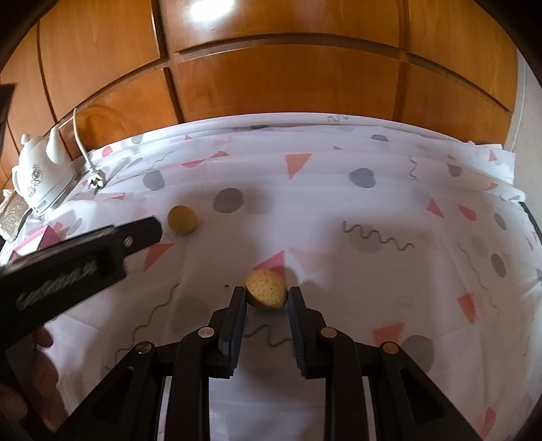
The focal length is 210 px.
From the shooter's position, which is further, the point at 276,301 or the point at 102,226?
the point at 102,226

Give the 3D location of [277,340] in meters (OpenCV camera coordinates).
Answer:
(0.007, 0.063, 0.116)

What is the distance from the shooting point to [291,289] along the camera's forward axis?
11.5cm

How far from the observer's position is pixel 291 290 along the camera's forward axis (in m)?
0.11

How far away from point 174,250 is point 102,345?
0.11 meters

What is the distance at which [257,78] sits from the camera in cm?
25.8

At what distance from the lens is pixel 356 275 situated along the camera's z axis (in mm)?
140

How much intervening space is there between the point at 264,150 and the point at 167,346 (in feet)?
0.80

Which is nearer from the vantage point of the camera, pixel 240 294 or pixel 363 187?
pixel 240 294

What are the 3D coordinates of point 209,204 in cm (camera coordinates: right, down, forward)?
(-5.6, -3.3, 20.1)

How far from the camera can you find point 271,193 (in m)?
0.20

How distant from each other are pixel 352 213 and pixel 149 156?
32.0cm

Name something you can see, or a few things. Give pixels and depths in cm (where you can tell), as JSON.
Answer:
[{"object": "white kettle", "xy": [41, 176]}, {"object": "patterned box", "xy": [12, 217]}, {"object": "wooden wall panels", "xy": [288, 75], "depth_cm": 25.1}]

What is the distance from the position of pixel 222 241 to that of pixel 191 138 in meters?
0.23

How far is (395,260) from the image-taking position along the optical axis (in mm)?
143

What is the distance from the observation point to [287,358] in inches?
4.26

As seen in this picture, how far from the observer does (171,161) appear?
258mm

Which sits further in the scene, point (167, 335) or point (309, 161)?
point (309, 161)
